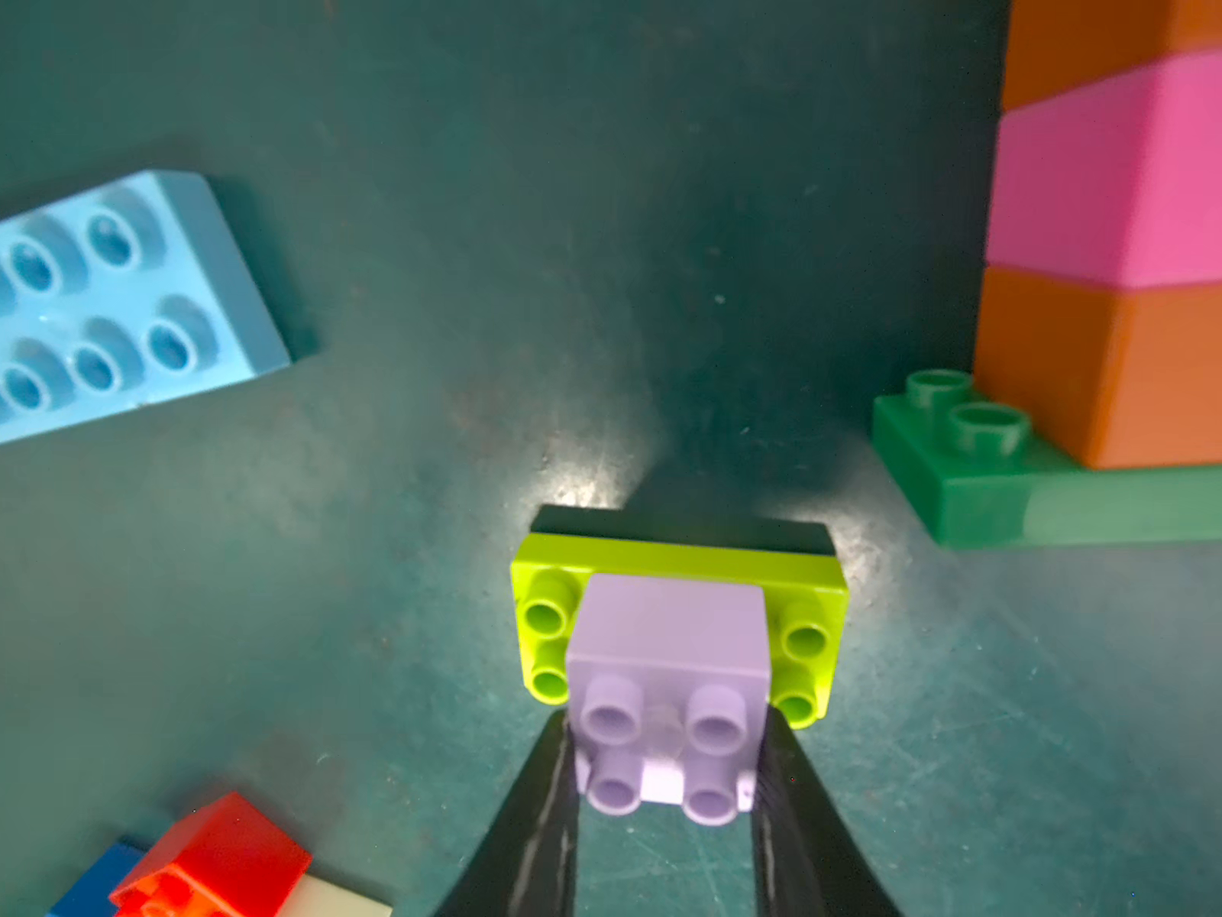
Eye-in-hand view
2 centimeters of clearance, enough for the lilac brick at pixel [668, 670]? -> Nope.
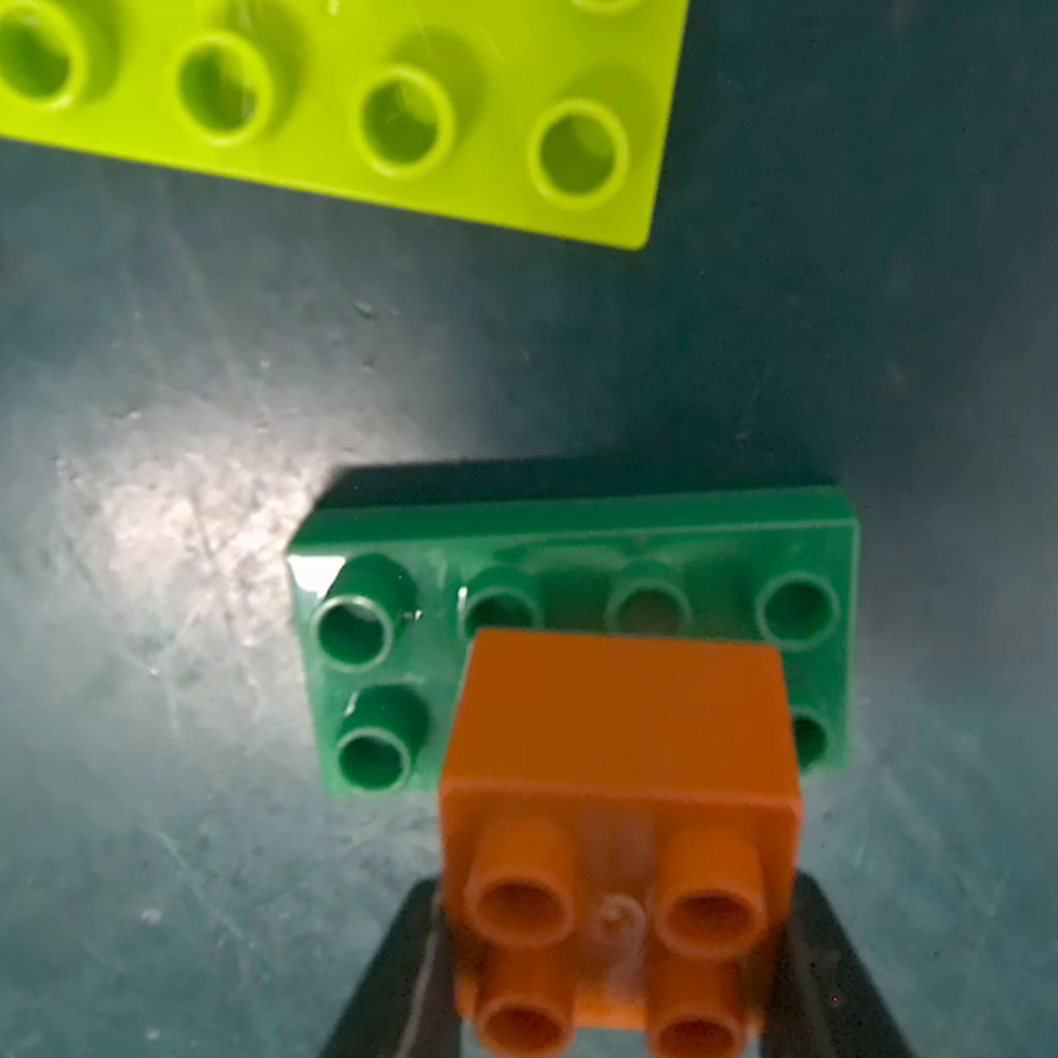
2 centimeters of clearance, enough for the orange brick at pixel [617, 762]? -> Nope.
